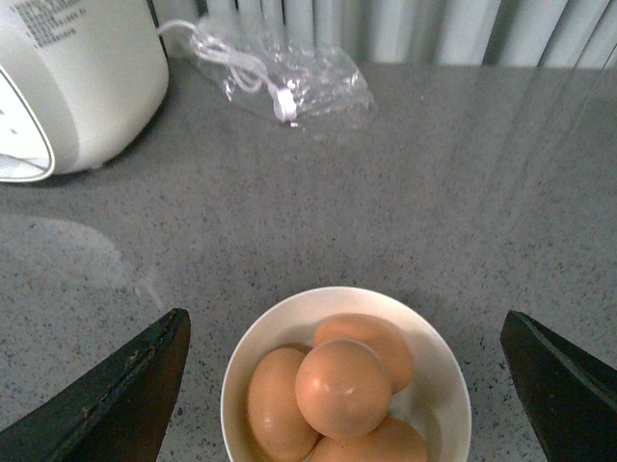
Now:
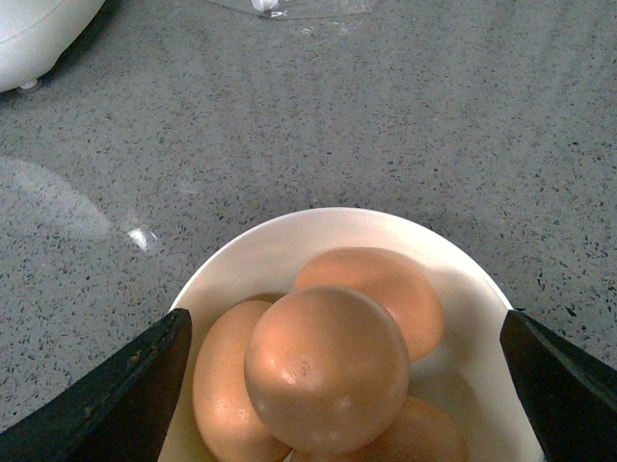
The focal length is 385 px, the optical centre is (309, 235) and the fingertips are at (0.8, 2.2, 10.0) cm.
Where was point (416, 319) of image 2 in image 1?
[396, 362]
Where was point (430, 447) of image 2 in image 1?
[403, 442]
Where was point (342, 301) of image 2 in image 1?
[356, 349]
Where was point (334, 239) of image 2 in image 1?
[341, 307]
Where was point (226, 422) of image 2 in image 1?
[271, 427]
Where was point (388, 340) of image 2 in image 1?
[381, 373]
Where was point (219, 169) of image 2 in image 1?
[250, 246]
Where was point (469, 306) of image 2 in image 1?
[430, 358]
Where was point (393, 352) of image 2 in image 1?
[383, 380]
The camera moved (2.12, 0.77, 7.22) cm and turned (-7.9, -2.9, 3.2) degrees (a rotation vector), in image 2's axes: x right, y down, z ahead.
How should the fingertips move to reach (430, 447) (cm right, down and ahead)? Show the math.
Same point in image 1: (403, 442)
Lens distortion: small
Corrected for the turn = (403, 442) rotated by (7.9, 2.9, -3.2) degrees = (427, 375)
Shift in y = 375 − 447 = -72 px
Pixels from centre = 375 − 235 = 140 px
Depth = (focal length × move down − pixels from centre × move ahead) / shift = (385 × 0.77 − 140 × 7.22) / (-72) = (296.45 − 1010.8) / (-72) = -714.35 / (-72) = 9.9 cm
Right of the camera = (x − centre x) × depth / focal length = (430 − 309) × 9.9 / 385 = 3.1 cm
Down from the camera = (y − centre y) × depth / focal length = (447 − 235) × 9.9 / 385 = 5.5 cm
From the fingertips = (right, down, depth) − fingertips = (3.1, 5.5, 9.9) − (0.8, 2.2, 10.0) = (2.3, 3.3, -0.1) cm
Between the fingers? no
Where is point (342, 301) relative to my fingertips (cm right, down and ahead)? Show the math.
Same point in image 1: (356, 349)
Lens distortion: small
Corrected for the turn = (356, 349) rotated by (7.9, 2.9, -3.2) degrees = (379, 291)
Shift in x = 379 − 342 = 37 px
Pixels from centre = 379 − 309 = 70 px
Depth = (focal length × move right − pixels from centre × move ahead) / shift = (385 × 2.12 − 70 × 7.22) / 37 = (816.2 − 505.4) / 37 = 310.8 / 37 = 8.4 cm
Right of the camera = (x − centre x) × depth / focal length = (342 − 309) × 8.4 / 385 = 0.7 cm
Down from the camera = (y − centre y) × depth / focal length = (301 − 235) × 8.4 / 385 = 1.4 cm
From the fingertips = (right, down, depth) − fingertips = (0.7, 1.4, 8.4) − (0.8, 2.2, 10.0) = (-0.1, -0.8, -1.6) cm
Between the fingers? maybe
